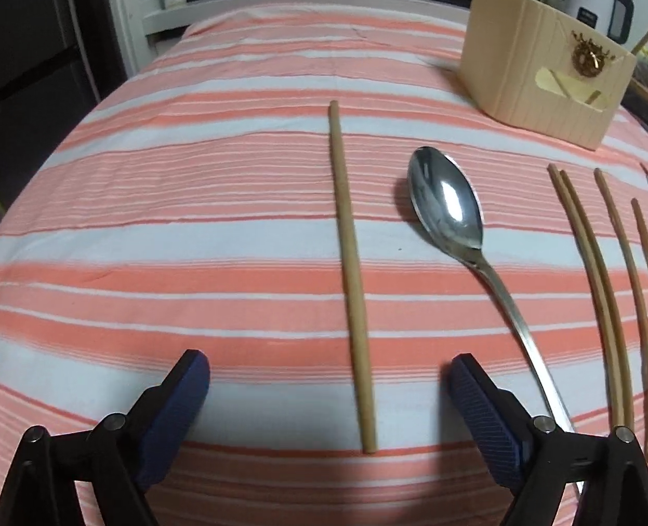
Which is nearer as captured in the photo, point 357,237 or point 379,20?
point 357,237

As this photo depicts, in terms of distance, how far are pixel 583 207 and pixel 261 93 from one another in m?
0.27

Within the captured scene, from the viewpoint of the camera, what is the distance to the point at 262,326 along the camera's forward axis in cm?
12.3

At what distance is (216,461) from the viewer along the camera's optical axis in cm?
9.1

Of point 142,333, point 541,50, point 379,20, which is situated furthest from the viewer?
point 379,20

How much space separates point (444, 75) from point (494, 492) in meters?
0.38

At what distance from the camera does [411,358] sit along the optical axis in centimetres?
11.5

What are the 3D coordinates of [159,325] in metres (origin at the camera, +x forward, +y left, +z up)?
(0.121, 0.069, -0.026)

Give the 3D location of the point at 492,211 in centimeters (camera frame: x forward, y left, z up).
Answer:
(16.5, -9.7, 3.0)

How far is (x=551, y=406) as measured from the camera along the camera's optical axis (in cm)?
9.8

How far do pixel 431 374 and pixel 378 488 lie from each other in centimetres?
4.7

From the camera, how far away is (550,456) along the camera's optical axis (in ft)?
0.17

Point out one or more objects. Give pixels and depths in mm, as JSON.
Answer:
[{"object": "pale wooden chopstick", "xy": [352, 279], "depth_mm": 136}, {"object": "wooden holder", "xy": [537, 76], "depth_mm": 193}, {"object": "striped cloth", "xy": [173, 237], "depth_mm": 151}, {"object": "large spoon", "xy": [454, 216], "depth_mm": 142}]

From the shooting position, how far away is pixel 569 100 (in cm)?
20.1

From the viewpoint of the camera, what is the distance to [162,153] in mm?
197

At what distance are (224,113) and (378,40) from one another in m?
0.29

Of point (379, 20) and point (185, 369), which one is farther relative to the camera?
point (379, 20)

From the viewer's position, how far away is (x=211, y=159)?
0.622 feet
